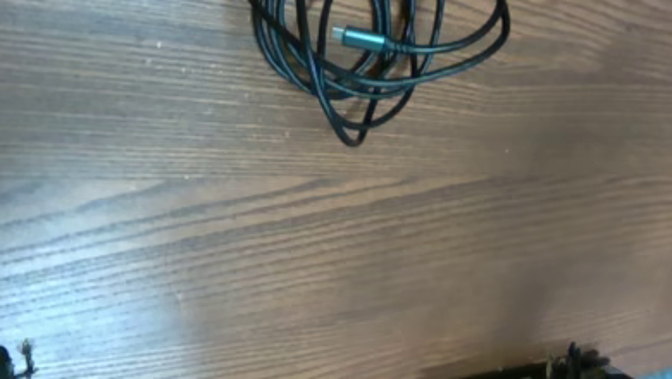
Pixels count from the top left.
**When you look at this picture and think about how far things are from the camera, which would you say is nearer, the point at <645, 376> or the point at <240, 143>? Answer in a sentence.**
Comparing how far the point at <645, 376> and the point at <240, 143> are from the camera, the nearer is the point at <240, 143>.

**What's the distance from my viewpoint to the point at <292, 157>? Measure in centimeters. Answer in a sentence.**
The image puts the point at <292, 157> at a depth of 36.5 cm.

**what is distance between the point at <645, 376> and the point at <240, 143>
Measure in centimeters. Answer in a sentence.**
The actual distance between the point at <645, 376> and the point at <240, 143> is close to 63.3 cm.

**Give me the depth of the point at <176, 362>. Measure in centimeters. Answer in a sentence.**
The depth of the point at <176, 362> is 38.0 cm.

**Judging from the image, how far is the point at <567, 126> from the point at <659, 354>? Measure in centimeters. Answer in a sentence.**
The direct distance between the point at <567, 126> and the point at <659, 354> works out to 39.6 cm.

